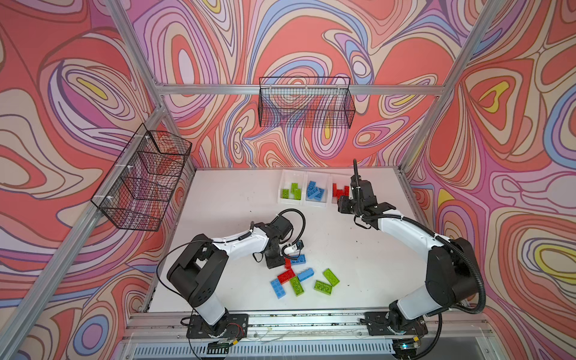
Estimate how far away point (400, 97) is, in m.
0.990
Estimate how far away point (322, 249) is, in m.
0.934
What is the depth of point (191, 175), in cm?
126.7
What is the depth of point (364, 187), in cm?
69.9
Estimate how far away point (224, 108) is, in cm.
101.4
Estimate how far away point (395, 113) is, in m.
1.050
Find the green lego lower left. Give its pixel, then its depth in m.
(297, 193), 1.112 m
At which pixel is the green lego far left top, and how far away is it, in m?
(295, 190), 1.118 m
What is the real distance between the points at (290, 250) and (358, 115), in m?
0.701
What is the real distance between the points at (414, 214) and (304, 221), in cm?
61.0
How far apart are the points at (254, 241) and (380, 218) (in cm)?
35.7
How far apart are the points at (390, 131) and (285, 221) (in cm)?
76.7
